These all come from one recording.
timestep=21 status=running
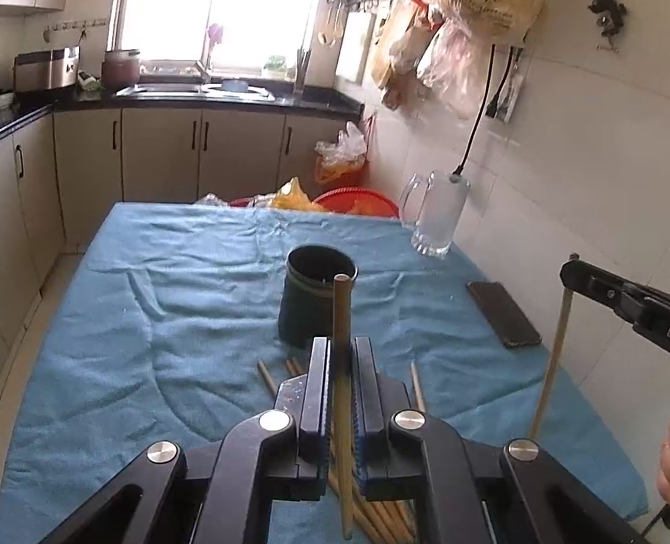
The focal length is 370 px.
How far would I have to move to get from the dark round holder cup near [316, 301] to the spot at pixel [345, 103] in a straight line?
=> 1.57 m
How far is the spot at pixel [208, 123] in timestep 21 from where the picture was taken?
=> 1.41 m
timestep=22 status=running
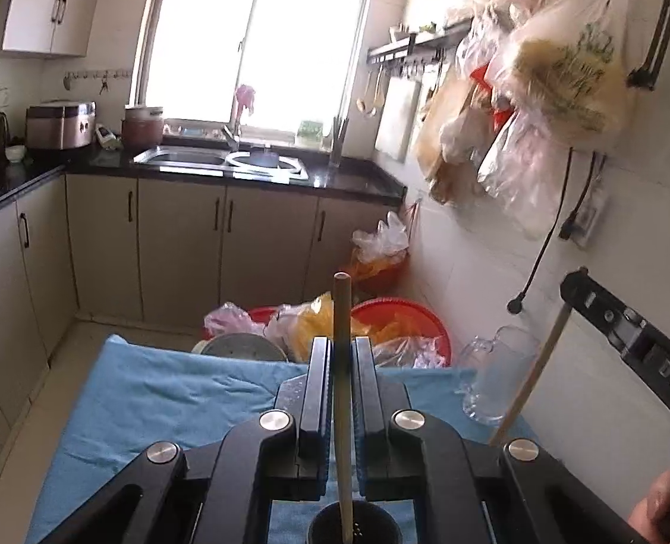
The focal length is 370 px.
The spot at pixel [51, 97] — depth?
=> 1.40 m
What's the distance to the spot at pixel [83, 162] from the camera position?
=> 1.22 m
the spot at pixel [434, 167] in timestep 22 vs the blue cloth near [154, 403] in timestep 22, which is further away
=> the spot at pixel [434, 167] in timestep 22
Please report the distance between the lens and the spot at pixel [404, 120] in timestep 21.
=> 1.19 m
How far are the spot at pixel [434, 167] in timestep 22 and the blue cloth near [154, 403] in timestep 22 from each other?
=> 0.92 m
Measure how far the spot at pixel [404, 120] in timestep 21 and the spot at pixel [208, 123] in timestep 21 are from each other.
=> 0.82 m
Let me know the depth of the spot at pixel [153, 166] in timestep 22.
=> 1.30 m
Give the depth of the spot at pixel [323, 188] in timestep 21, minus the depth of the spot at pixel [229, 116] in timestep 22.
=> -0.30 m
